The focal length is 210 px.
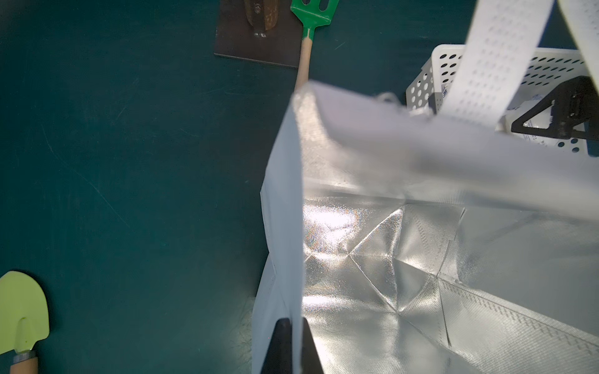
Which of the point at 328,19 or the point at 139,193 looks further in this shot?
the point at 328,19

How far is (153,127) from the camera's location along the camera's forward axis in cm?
31.6

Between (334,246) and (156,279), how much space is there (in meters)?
0.261

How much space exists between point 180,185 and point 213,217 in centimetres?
6.6

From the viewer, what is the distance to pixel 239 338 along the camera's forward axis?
30.6 cm

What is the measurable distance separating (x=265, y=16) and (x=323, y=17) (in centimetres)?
9.7

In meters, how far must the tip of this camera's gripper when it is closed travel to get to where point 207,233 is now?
0.253

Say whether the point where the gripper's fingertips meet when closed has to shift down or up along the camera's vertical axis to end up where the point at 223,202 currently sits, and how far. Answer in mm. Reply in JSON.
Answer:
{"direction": "up", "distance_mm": 45}

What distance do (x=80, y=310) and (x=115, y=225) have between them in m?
0.115

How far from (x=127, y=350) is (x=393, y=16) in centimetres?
64.9

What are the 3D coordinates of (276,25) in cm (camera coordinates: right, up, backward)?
(-3.1, 26.8, -34.5)

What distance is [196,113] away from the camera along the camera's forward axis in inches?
12.74

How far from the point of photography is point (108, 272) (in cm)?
29.5

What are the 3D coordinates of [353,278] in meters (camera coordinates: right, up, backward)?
(0.087, -0.112, -0.317)

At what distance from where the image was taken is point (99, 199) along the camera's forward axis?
0.301 m

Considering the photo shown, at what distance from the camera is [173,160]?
31.5 centimetres

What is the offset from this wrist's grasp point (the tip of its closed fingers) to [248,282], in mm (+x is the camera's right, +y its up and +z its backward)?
(-71, -66, -217)

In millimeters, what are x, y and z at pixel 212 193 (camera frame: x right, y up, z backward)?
(-126, 8, -317)

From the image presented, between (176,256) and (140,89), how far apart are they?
24.3 centimetres

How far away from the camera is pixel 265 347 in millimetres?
212

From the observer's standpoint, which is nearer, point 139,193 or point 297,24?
point 139,193

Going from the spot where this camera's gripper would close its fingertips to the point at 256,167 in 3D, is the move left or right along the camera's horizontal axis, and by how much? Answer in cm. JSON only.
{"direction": "left", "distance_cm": 6.2}

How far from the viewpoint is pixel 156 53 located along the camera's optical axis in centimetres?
32.5

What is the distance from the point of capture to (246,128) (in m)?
0.329
